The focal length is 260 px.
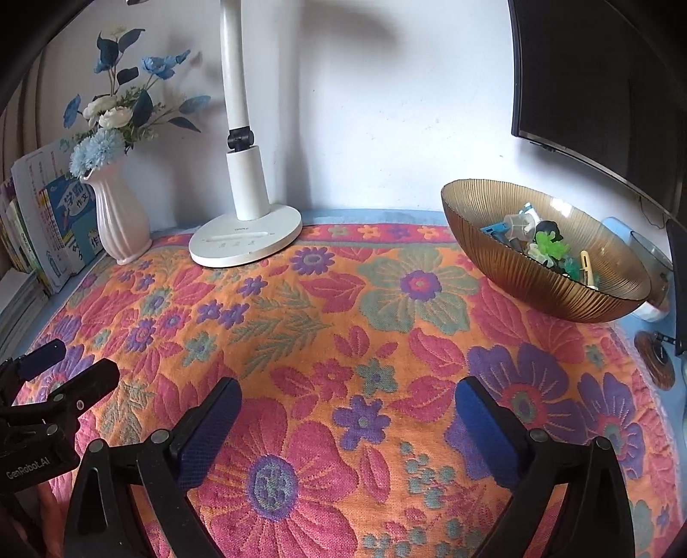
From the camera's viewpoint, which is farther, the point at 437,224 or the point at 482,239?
the point at 437,224

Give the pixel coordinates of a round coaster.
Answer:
[657, 360]

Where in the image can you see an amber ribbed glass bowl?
(515,266)

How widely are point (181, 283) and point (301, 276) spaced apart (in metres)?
0.140

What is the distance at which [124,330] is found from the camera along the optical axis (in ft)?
0.647

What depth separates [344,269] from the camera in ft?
0.851

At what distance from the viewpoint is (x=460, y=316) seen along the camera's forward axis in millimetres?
204

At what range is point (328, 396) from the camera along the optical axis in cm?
15.5

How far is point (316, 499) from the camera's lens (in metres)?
0.106

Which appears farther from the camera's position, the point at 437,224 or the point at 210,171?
the point at 210,171

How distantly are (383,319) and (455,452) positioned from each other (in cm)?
11.3

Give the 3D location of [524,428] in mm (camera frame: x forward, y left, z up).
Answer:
(66, -59, -41)

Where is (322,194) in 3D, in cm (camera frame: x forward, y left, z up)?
(40.0, 3.8, 17.6)

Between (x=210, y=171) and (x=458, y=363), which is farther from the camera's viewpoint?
(x=210, y=171)

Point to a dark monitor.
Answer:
[601, 86]

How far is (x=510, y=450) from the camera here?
0.060 metres

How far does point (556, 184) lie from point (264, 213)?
51.0cm

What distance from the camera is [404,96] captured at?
28.9 centimetres

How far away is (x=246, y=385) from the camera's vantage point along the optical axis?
16.1cm

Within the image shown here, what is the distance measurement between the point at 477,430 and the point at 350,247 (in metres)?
0.240
